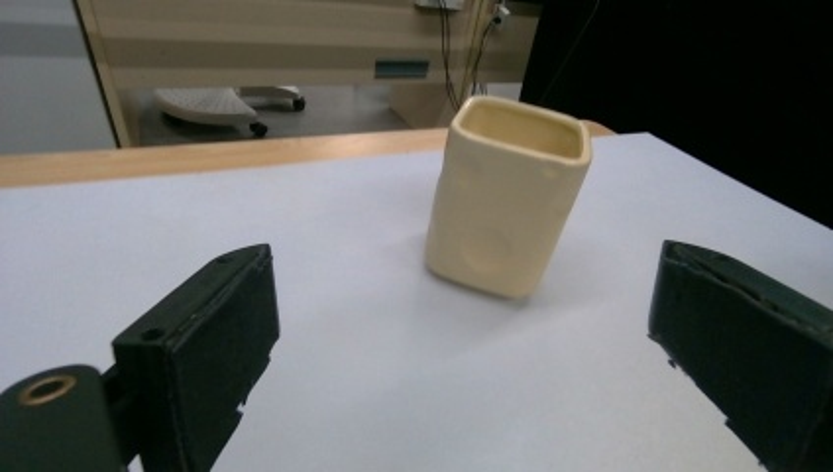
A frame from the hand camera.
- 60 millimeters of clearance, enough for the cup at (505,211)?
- No.
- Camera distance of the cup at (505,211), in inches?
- Approximately 9.8 inches.
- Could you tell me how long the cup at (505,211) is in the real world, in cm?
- Approximately 12.9 centimeters.
